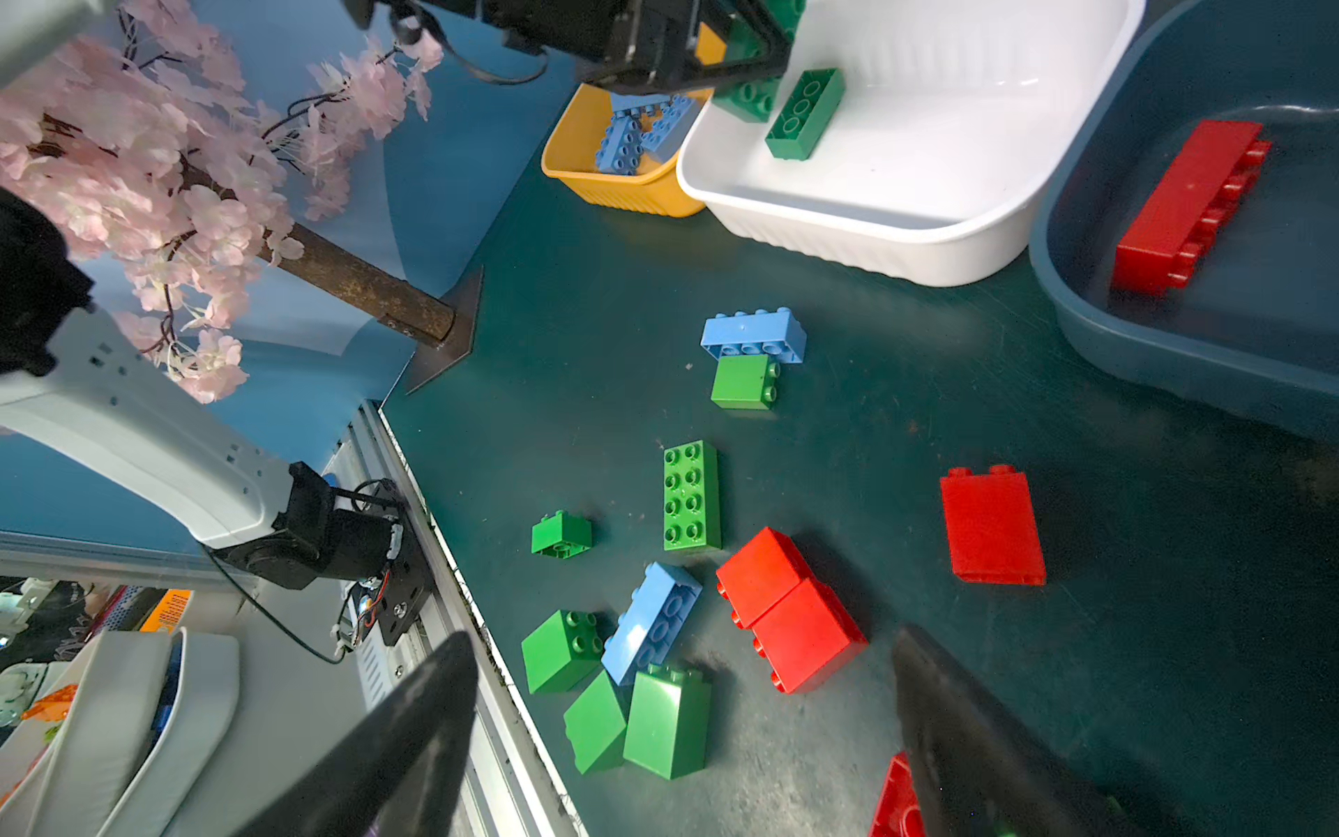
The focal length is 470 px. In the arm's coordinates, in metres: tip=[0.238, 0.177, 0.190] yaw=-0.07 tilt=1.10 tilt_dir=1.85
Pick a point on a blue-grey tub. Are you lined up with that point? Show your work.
Blue-grey tub: pixel (1159, 364)
Where the gripper would land if lowered straight down: (875, 665)
Offset right in the image ≈ 0.130 m
Offset up in the image ≈ 0.088 m
Image right, in the arm's axes = (cos(yaw), sin(yaw)) = (cos(-0.07), sin(-0.07)) = (0.998, -0.070)
Image up, in the arm's axes = (-sin(yaw), cos(yaw)) = (0.070, 0.998)
Move = offset right × image right + offset up × image up = 0.130 × (0.998, -0.070) + 0.088 × (0.070, 0.998) = (0.136, 0.079) m
Target = tip + move = (0.238, 0.177) + (0.136, 0.079) = (0.374, 0.256) m
Distance to move = √(0.136² + 0.079²) = 0.157 m
Lined up (within 0.02 m)? 0.157 ≥ 0.02, so no
